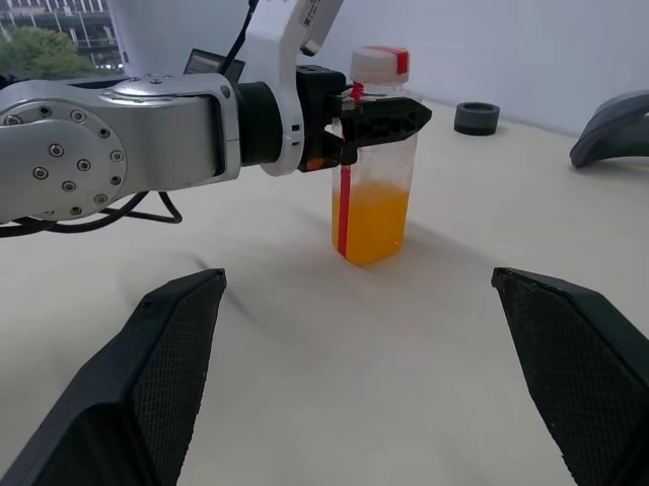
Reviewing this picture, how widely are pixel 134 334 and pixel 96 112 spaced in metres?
0.156

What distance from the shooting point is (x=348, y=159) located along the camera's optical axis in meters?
0.270

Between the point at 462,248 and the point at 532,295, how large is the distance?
0.296 metres

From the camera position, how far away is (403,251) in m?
0.365

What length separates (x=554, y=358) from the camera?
0.077 meters

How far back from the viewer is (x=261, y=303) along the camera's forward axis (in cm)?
30.7

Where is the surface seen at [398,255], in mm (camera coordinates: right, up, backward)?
(73, -12, -361)

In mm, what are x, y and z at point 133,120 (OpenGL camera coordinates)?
(-90, 59, -194)

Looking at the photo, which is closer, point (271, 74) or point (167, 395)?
point (167, 395)

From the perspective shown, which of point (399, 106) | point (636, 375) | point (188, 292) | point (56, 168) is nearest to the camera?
point (636, 375)

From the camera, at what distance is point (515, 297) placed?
93 millimetres

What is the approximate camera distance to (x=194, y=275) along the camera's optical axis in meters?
0.096

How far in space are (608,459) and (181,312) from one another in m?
0.076

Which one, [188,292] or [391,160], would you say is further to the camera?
[391,160]

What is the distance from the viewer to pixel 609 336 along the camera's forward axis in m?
0.065

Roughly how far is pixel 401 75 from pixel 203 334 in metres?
0.225

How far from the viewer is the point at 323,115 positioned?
26.0cm

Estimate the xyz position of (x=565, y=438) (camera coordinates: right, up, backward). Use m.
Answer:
(0.047, -0.037, -0.074)

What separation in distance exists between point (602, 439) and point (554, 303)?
0.96 inches

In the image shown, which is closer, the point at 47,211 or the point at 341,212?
the point at 47,211

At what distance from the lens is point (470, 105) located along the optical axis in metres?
0.657

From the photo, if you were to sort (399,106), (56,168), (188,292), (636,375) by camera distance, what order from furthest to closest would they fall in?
(399,106), (56,168), (188,292), (636,375)

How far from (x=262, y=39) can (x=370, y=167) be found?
109 mm
